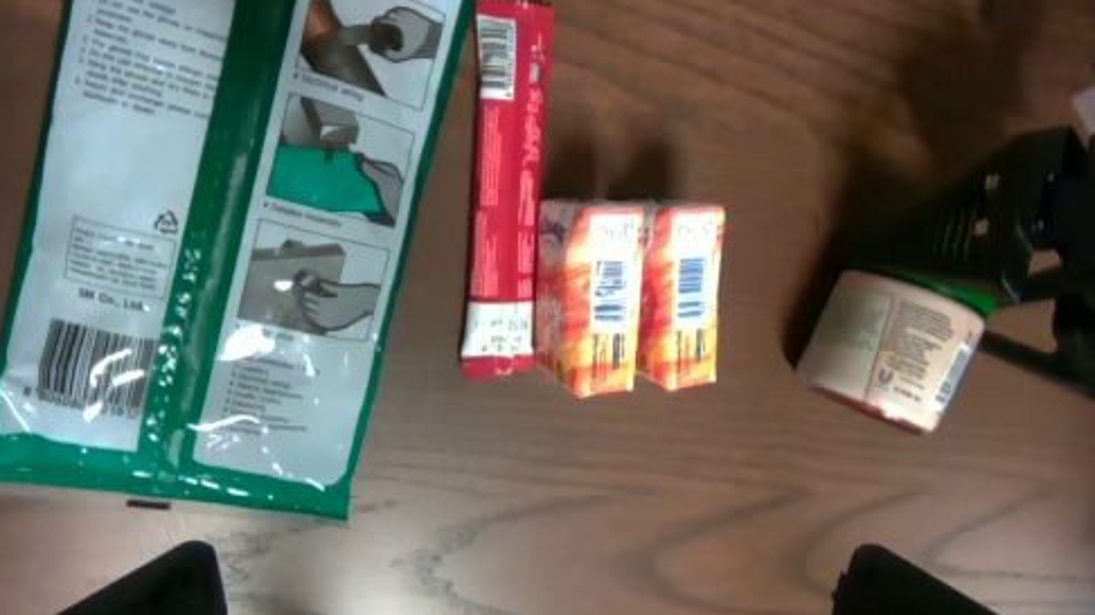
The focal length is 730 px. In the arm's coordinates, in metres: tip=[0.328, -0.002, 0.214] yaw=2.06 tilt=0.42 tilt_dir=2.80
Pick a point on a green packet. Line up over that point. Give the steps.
Green packet: at (260, 43)
Going straight down, the gripper lands at: (356, 321)
Gap right in the image ≈ -0.031 m
Gap up in the image ≈ 0.103 m
Image right, in the arm's axes = (cos(yaw), sin(yaw)) = (cos(2.06), sin(2.06)) = (-0.470, 0.883)
Image up, in the arm's axes = (-sin(yaw), cos(yaw)) = (-0.883, -0.470)
Move = gap right × image right + gap up × image up = -0.031 × (-0.470, 0.883) + 0.103 × (-0.883, -0.470) = (-0.076, -0.076) m
Target = tip + move = (0.328, -0.002) + (-0.076, -0.076) = (0.252, -0.078) m
Distance to move = √((-0.076)² + (-0.076)²) = 0.107 m
Lined up already (within 0.02 m)? 0.107 ≥ 0.02, so no
